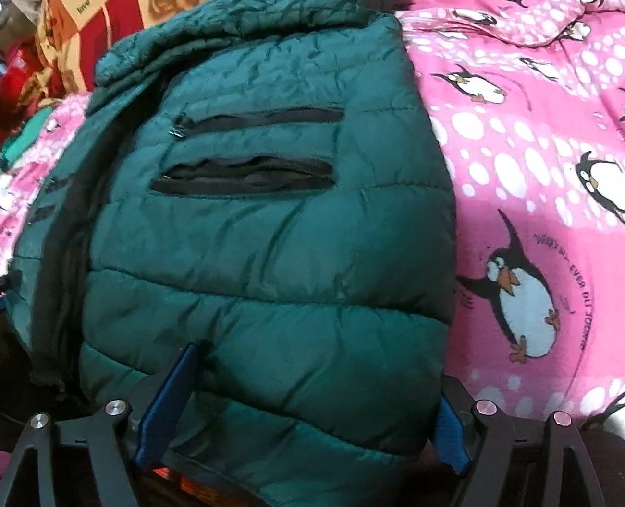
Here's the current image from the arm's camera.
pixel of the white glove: not found
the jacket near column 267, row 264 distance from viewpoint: 11 centimetres
